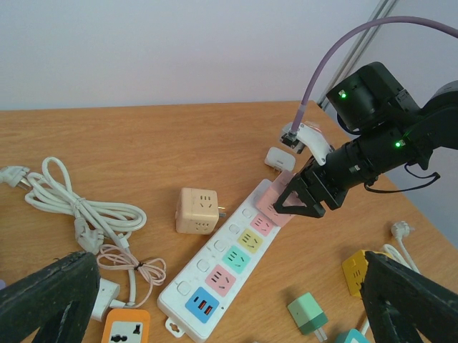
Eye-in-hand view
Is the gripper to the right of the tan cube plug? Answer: Yes
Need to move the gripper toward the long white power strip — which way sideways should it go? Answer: Left
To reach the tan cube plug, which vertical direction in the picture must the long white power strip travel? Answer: Up
